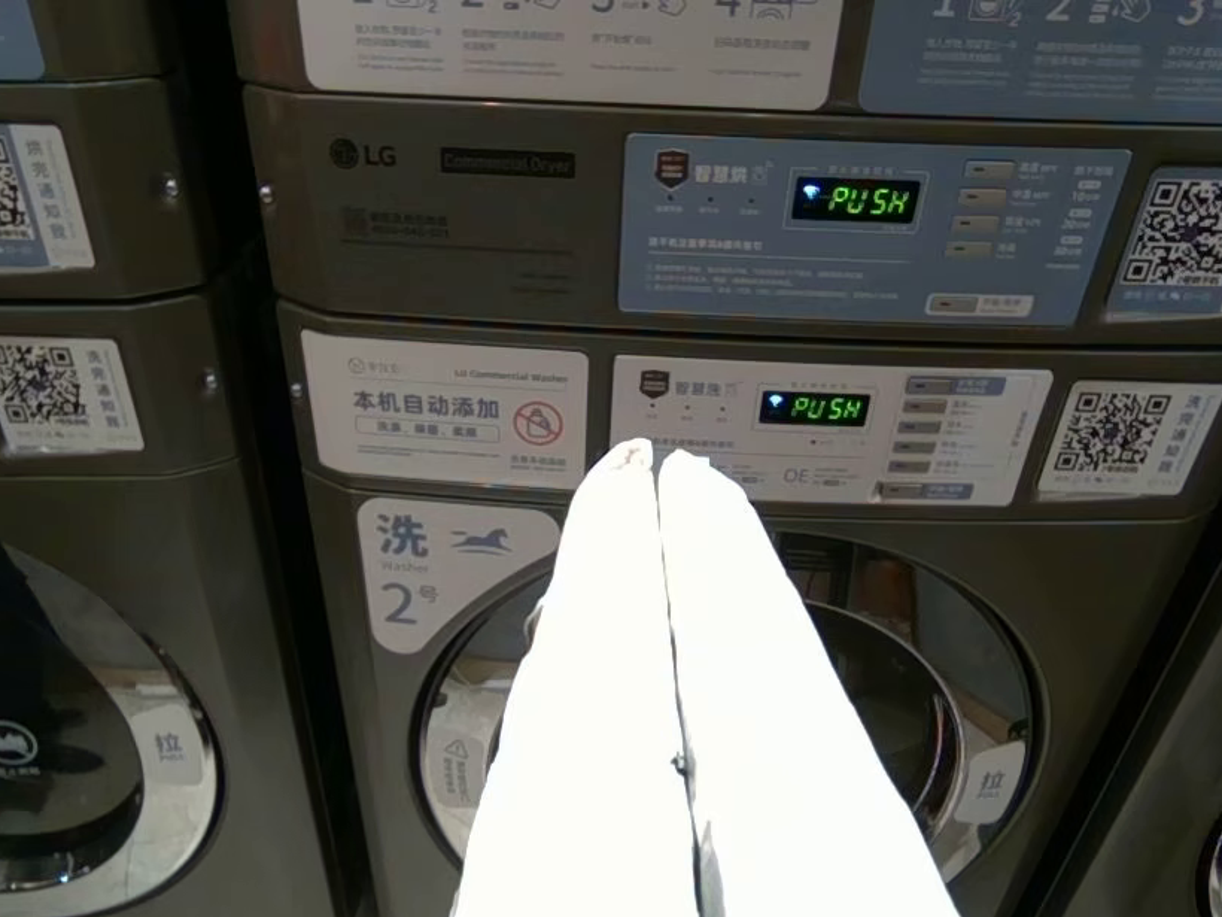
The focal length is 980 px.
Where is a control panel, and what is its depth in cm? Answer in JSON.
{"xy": [827, 410], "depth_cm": 63.6}
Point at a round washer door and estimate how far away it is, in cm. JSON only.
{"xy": [921, 703], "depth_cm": 81.2}
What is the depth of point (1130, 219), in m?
0.565
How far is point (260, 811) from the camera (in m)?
0.950
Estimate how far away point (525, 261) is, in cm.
58.7
